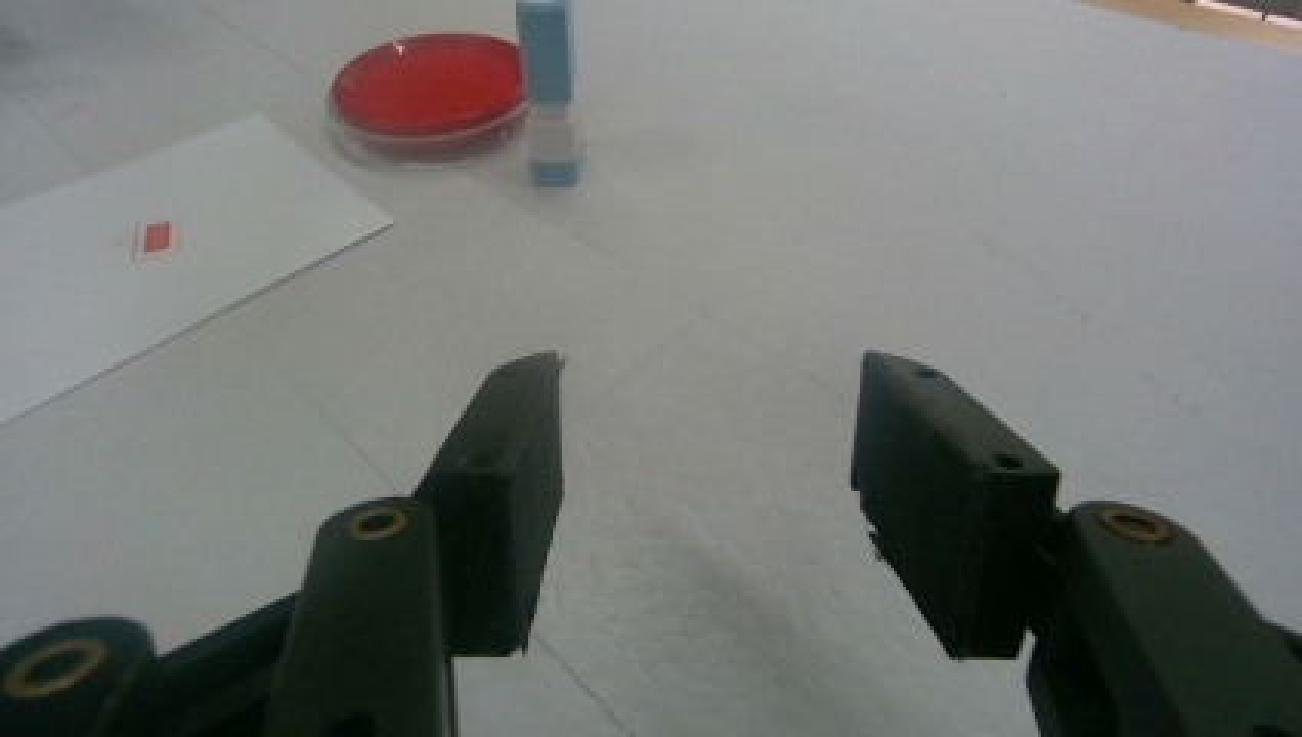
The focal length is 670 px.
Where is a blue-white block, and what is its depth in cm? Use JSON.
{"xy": [554, 69], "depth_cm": 19.9}
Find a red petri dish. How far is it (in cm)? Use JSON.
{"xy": [428, 96], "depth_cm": 24.9}
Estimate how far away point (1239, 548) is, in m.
0.145
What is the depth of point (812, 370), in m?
0.177
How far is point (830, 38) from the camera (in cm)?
30.7
